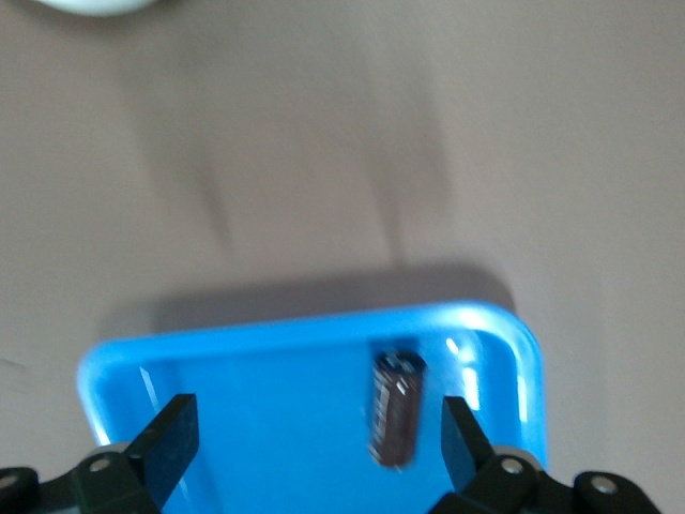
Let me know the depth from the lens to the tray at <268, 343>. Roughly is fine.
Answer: 0.22 m
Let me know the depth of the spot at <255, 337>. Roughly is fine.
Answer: 0.22 m
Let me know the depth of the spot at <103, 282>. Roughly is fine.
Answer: 0.26 m
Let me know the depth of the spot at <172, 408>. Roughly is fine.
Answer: 0.14 m
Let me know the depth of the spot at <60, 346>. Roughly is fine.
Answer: 0.28 m
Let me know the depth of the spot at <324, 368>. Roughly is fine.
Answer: 0.26 m
